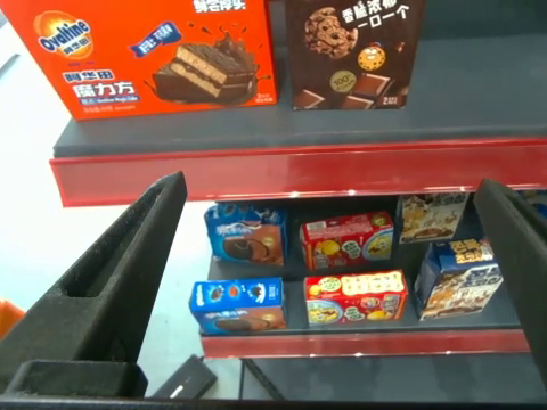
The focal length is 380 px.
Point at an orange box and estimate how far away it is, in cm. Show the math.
Location: (145, 57)
Opposite edges: (35, 59), (271, 59)
Apparent span = 271 − 35 = 236 px
Physical span ≈ 16.6 cm
Depth = focal length × physical span / apparent span = 380 × 16.6 / 236 = 26.7 cm
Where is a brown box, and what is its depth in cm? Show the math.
Location: (352, 35)
Opposite edges: (290, 54), (414, 54)
Apparent span = 414 − 290 = 124 px
Physical span ≈ 8.3 cm
Depth = focal length × physical span / apparent span = 380 × 8.3 / 124 = 25.4 cm
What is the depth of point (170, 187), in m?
0.12
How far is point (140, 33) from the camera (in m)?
0.26
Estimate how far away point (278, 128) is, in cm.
28.1
